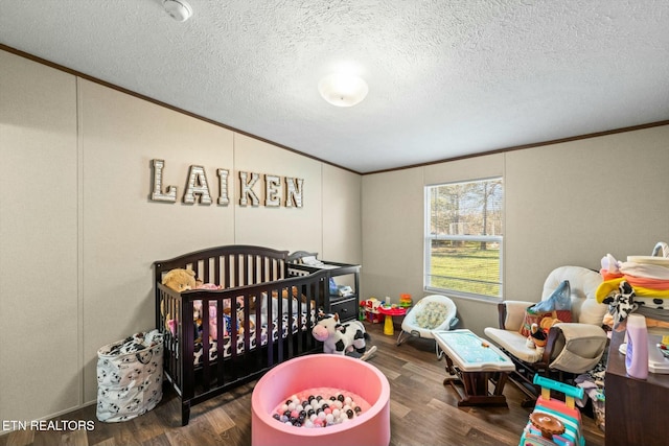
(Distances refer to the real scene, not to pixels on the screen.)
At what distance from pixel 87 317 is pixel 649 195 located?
4.65 meters

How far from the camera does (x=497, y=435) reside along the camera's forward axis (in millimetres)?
1735

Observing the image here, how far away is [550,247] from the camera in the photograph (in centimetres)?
273

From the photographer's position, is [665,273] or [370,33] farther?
[370,33]

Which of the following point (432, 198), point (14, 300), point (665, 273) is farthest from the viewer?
point (432, 198)

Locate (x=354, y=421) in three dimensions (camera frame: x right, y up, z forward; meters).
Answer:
(0.11, -1.06, 1.44)

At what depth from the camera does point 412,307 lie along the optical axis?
365cm

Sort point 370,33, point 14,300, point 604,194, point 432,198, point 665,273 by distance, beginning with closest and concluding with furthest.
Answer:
point 665,273, point 370,33, point 14,300, point 604,194, point 432,198

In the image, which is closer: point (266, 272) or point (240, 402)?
point (240, 402)

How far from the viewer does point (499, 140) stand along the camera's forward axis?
2.81m

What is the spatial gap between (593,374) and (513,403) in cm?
60

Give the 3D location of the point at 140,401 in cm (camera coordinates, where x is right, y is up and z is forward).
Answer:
(-139, -128, 192)

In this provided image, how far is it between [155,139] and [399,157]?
8.84 ft

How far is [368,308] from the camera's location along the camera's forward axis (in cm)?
381

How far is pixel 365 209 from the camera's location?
14.3 ft

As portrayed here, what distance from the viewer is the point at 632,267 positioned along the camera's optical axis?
111cm

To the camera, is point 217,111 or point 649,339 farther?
point 217,111

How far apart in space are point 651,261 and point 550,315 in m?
1.48

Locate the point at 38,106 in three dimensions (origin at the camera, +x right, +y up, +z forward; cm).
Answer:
(-204, 81, 185)

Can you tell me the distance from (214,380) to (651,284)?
8.96 ft

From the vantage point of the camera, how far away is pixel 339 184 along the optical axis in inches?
159

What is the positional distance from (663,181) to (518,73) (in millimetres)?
1741

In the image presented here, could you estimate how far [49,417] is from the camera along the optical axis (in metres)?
1.87
